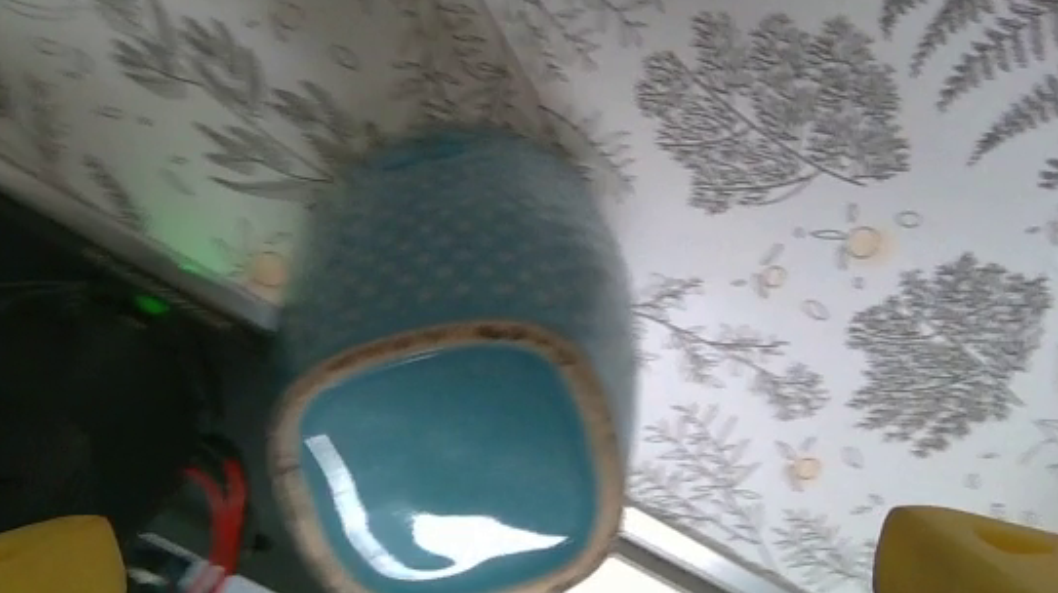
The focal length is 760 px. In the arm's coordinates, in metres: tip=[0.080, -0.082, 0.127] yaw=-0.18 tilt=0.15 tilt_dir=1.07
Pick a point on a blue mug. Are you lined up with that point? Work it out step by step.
Blue mug: at (449, 441)
Going straight down, the gripper lands at: (489, 471)
Offset right in the picture ≈ -0.006 m
Offset up in the picture ≈ 0.005 m
Picture right, in the arm's axes = (cos(yaw), sin(yaw)) = (cos(-0.18), sin(-0.18)) = (0.984, -0.179)
Picture up, in the arm's axes = (-sin(yaw), cos(yaw)) = (0.179, 0.984)
Move = offset right · picture right + offset up · picture up = -0.006 · (0.984, -0.179) + 0.005 · (0.179, 0.984) = (-0.005, 0.006) m
Goal = tip + move = (0.080, -0.082) + (-0.005, 0.006) = (0.075, -0.076) m
Distance to move = √((-0.005)² + 0.006²) = 0.008 m
Lined up (within 0.02 m)? 0.008 < 0.02, so yes
